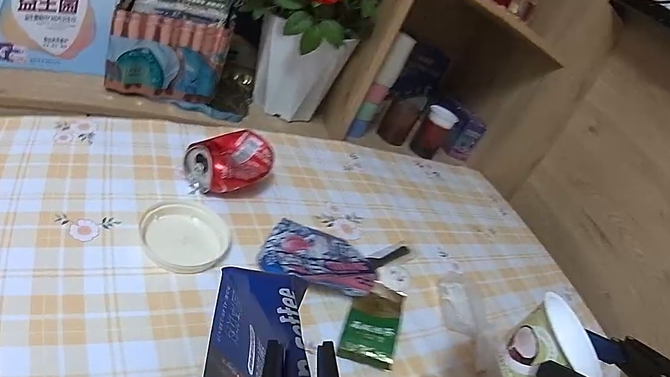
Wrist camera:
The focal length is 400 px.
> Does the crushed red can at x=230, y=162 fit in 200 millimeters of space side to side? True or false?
True
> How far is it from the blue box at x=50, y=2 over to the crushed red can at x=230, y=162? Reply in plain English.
About 477 millimeters apart.
